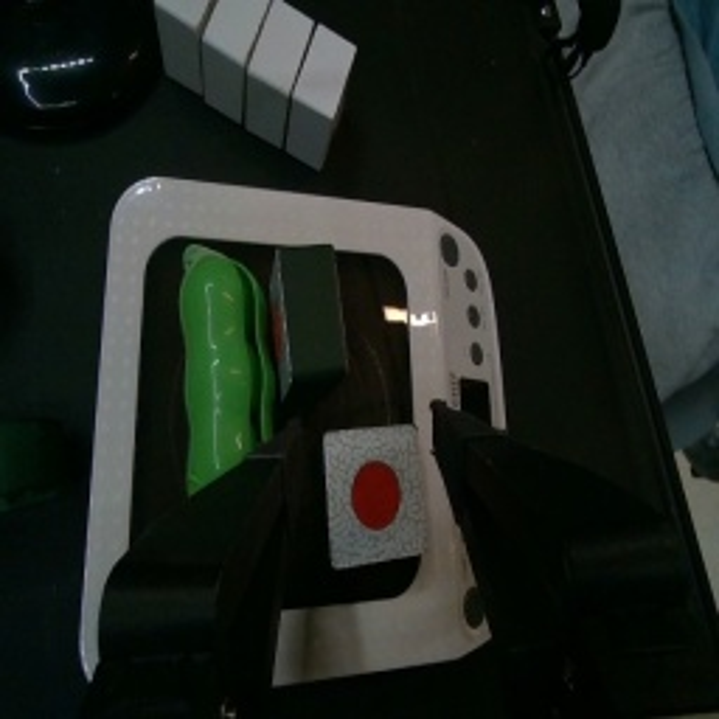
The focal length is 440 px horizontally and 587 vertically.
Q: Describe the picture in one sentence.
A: A black gripper reaches over a white-framed panel on a dark table, with a green pod-shaped object and two blocks on it and white blocks nearby.
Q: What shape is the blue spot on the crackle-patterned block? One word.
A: Oval, but it's red.
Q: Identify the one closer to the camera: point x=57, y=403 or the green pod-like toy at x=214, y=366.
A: The green pod-like toy at x=214, y=366.
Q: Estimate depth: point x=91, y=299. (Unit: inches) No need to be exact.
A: 7 inches.
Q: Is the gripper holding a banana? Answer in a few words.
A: No, there's no banana in view.
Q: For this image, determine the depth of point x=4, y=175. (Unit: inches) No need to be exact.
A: 7 inches.
